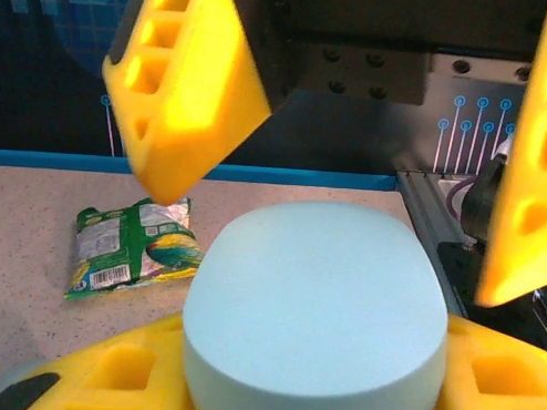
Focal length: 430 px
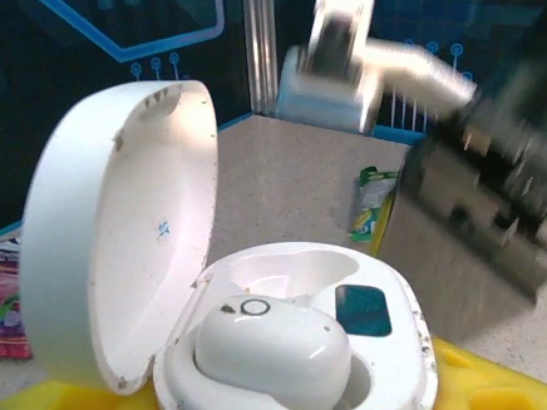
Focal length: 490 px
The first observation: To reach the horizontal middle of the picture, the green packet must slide right.
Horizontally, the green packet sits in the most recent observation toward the right.
